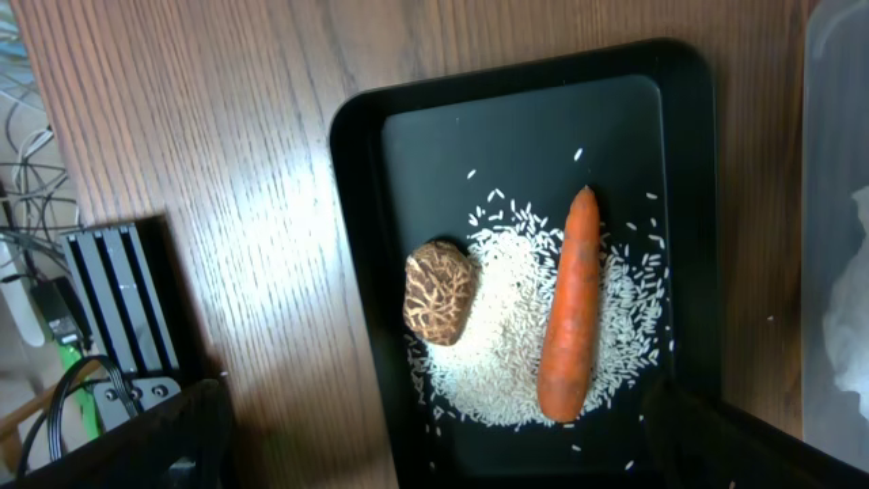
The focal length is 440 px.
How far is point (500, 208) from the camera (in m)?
0.261
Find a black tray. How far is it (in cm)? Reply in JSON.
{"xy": [617, 102], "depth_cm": 23.9}
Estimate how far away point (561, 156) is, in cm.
24.9
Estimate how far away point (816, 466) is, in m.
0.058
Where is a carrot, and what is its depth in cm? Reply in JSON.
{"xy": [572, 330], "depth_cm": 25.0}
